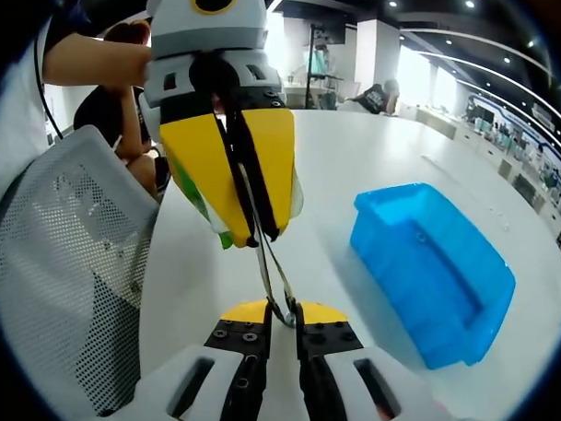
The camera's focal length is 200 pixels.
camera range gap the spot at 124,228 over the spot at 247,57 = 0.080 m
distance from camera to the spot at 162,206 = 0.228 m
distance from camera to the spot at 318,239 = 0.188 m
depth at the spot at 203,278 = 0.151 m
